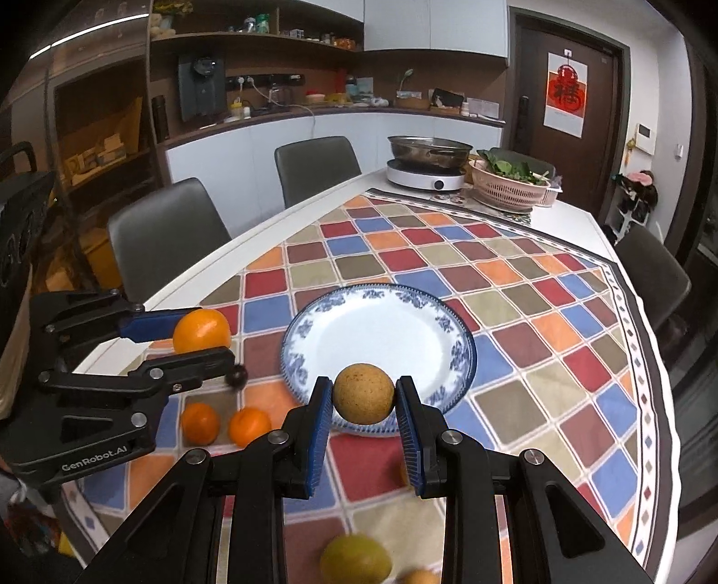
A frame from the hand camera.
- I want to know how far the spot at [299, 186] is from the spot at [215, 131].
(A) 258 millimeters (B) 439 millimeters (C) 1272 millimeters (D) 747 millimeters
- B
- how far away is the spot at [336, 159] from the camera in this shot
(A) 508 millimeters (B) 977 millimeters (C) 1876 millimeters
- B
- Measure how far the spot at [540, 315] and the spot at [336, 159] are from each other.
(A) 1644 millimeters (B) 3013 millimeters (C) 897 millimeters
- C
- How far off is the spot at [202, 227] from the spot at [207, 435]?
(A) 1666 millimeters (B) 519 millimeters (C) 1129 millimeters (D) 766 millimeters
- D
